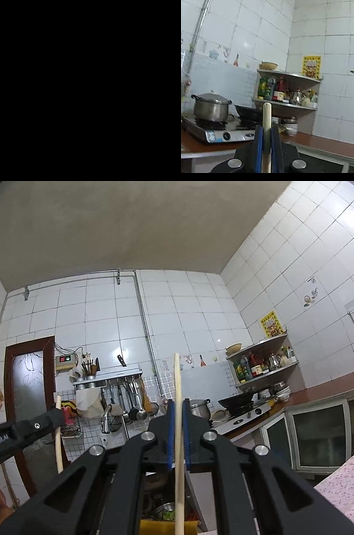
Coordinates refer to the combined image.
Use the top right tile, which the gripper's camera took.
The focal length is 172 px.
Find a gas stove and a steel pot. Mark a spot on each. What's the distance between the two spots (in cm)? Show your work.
Gas stove: pixel (224, 132), depth ~ 99.6 cm
Steel pot: pixel (211, 106), depth ~ 105.3 cm
Offset across the image ~ 18.5 cm
Depth offset = 105.3 - 99.6 = 5.7 cm
Straight-line distance = sqrt(offset across the image**2 + depth offset**2) = sqrt(18.5**2 + 5.7**2) = 19.4 cm
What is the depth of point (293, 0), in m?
2.347
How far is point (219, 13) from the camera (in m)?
1.435
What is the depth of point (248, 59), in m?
1.784
